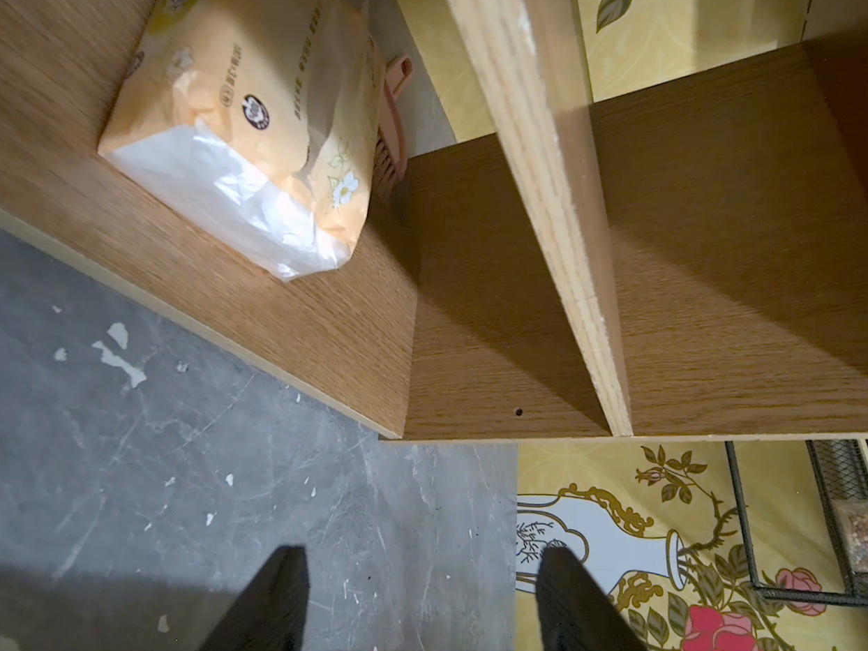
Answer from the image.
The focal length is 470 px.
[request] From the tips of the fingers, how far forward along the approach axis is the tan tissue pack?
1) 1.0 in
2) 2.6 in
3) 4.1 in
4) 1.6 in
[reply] 3)
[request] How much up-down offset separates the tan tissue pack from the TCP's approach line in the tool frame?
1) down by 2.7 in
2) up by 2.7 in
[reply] 2)
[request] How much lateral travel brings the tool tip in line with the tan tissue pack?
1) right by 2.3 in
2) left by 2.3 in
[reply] 2)
